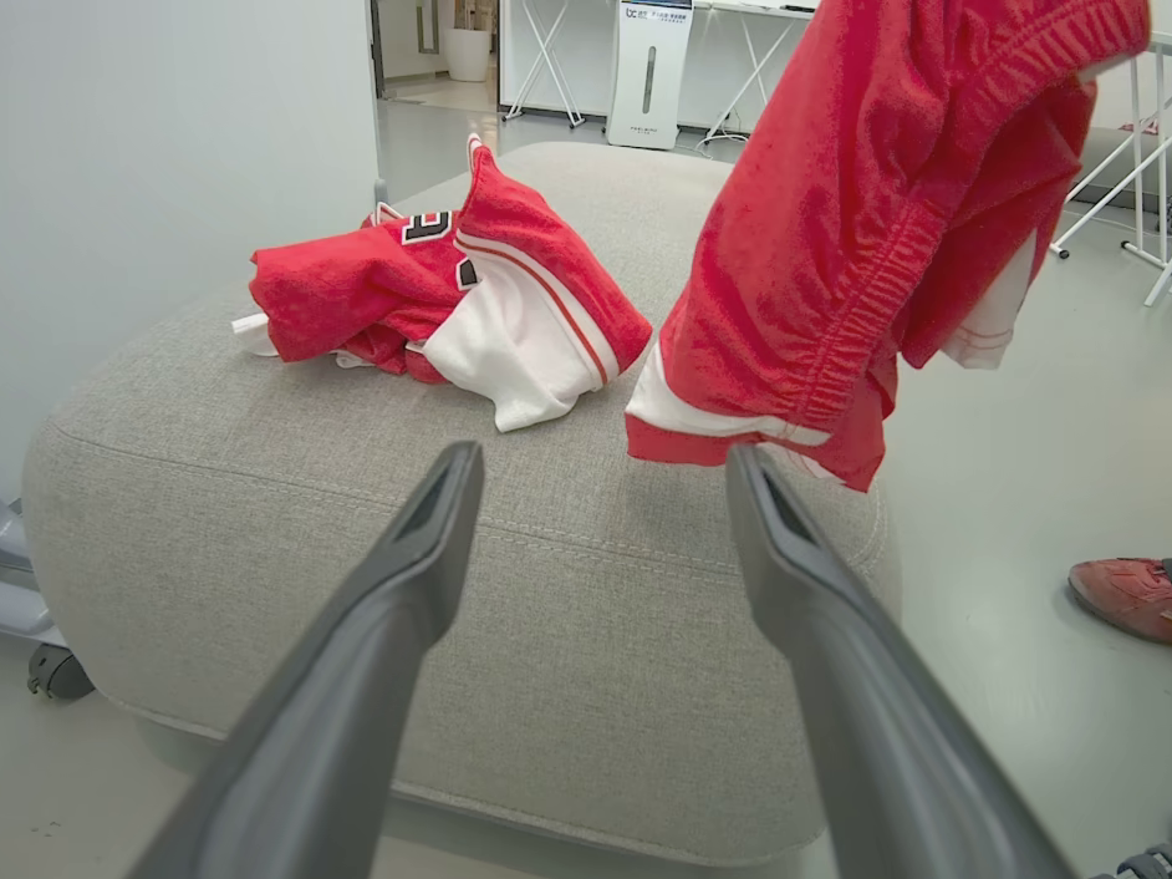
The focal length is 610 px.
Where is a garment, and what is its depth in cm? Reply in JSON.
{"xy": [881, 219], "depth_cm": 19.0}
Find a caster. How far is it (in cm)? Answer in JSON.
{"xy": [57, 680], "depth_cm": 51.0}
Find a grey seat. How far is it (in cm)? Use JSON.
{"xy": [229, 462], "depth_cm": 32.6}
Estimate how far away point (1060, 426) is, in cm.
112.1
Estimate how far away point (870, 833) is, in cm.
5.9
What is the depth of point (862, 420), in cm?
24.2
